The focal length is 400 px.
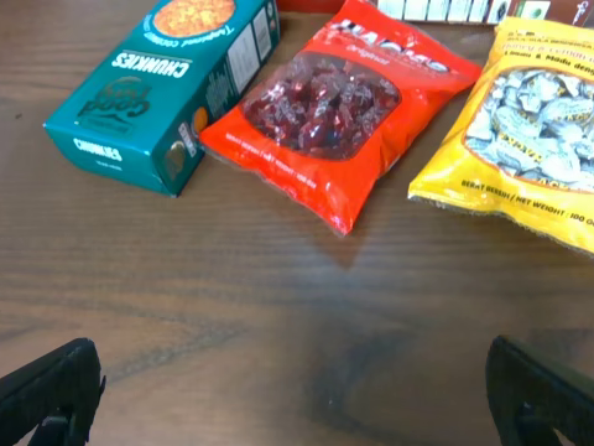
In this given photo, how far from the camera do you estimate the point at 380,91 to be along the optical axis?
231mm

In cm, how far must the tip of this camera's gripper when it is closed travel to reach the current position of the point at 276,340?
10.1

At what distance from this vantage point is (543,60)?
8.81 inches

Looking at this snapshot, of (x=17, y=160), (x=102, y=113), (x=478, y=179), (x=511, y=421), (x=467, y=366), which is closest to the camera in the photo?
(x=511, y=421)

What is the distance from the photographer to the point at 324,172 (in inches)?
8.14

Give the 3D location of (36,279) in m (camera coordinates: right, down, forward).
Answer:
(-0.148, 0.032, 0.223)

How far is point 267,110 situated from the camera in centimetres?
23.2

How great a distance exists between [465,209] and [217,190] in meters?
0.14

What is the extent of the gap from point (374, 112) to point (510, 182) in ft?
0.26

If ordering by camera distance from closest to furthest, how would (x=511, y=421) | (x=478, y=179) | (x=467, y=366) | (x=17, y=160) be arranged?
1. (x=511, y=421)
2. (x=467, y=366)
3. (x=478, y=179)
4. (x=17, y=160)

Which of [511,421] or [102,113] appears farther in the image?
[102,113]

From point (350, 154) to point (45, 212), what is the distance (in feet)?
0.63

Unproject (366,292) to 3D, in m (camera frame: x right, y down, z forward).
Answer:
(0.035, 0.035, 0.202)

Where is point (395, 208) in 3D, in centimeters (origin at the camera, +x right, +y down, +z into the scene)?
(5.5, -0.8, 22.5)

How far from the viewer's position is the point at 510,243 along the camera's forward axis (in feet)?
0.68

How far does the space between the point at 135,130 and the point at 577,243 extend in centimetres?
22.8

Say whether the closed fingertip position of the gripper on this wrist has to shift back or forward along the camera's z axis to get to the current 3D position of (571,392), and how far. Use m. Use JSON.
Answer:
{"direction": "back", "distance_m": 0.026}

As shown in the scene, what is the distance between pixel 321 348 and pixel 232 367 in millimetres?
43

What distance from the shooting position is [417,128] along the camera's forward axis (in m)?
0.23

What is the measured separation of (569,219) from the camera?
0.610ft

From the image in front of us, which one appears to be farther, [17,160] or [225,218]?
[17,160]

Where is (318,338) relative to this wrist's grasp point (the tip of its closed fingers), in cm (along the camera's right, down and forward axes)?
(1.3, 2.1, 9.7)

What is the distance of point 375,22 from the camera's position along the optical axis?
0.922ft

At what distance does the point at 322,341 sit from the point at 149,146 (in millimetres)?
133

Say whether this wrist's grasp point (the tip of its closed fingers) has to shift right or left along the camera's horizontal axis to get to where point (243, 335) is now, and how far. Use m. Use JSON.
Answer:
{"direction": "left", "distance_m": 0.024}

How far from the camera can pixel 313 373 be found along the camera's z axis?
0.18m

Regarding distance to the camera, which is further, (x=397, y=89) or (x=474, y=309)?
(x=397, y=89)
